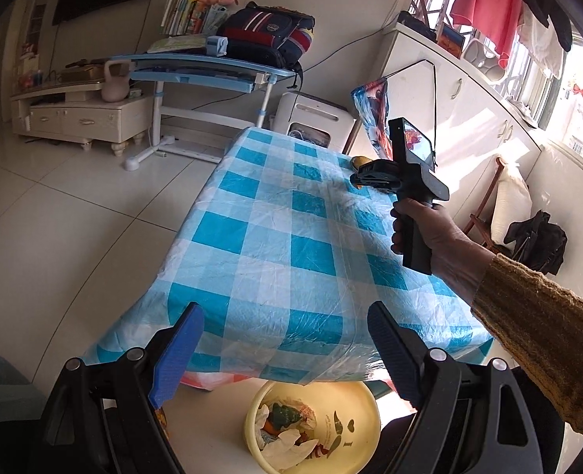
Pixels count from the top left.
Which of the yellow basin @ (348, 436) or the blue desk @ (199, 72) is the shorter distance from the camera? yellow basin
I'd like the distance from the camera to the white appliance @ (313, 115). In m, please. 0.987
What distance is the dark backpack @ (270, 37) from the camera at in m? 0.622
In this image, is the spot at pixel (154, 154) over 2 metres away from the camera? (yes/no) no
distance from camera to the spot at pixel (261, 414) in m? 0.367
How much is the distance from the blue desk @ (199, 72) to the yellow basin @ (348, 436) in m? 1.182
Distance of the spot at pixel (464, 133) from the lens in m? 0.922
